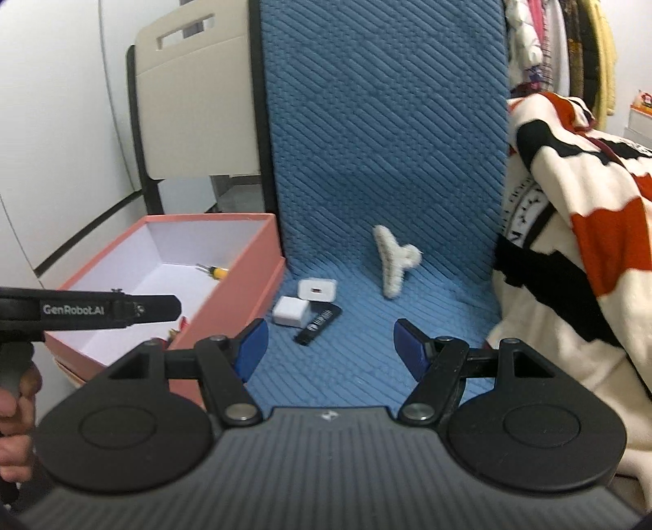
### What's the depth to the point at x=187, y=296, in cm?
The camera is 52.8 cm from the point at x=187, y=296.

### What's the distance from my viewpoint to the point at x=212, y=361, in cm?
About 8.0 cm from the camera.

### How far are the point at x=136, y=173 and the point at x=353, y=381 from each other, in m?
Around 0.829 m, point to point.

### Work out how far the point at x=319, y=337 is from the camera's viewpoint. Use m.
The camera is 0.439 m from the point at x=319, y=337.

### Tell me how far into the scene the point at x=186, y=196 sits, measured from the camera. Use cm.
Roughly 96.5 cm from the viewpoint.

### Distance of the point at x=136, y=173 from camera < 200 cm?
Yes.

